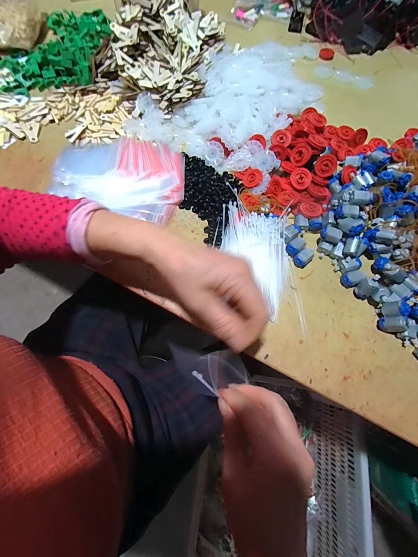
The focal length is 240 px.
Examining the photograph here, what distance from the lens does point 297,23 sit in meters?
0.552

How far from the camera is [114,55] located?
0.459 metres

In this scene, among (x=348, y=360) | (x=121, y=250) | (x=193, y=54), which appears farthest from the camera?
(x=193, y=54)

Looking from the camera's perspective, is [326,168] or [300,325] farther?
[326,168]

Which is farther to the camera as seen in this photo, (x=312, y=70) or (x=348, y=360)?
(x=312, y=70)

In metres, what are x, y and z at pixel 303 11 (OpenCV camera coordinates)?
(0.225, -0.633, 0.557)

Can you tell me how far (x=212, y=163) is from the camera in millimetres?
402

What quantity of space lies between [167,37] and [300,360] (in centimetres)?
66.6

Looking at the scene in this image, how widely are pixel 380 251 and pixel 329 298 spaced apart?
0.102m

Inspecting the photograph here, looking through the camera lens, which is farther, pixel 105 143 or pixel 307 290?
pixel 105 143

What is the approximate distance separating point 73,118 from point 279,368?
0.569 metres

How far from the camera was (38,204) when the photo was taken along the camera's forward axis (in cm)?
24.8

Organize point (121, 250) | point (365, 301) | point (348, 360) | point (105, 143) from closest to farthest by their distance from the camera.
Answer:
1. point (121, 250)
2. point (348, 360)
3. point (365, 301)
4. point (105, 143)

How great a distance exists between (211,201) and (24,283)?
3.513ft

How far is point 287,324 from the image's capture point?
1.030 feet

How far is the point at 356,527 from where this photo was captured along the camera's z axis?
0.587 metres

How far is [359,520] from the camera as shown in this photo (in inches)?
22.93

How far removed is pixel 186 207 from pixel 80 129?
0.861 feet

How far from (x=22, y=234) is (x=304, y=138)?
0.417m

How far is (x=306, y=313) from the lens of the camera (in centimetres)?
32.1

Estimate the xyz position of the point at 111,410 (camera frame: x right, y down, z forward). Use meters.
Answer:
(-0.136, 0.183, 0.327)

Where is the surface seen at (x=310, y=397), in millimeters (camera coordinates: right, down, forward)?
(369, 433, 854)

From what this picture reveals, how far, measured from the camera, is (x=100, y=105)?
1.499 feet
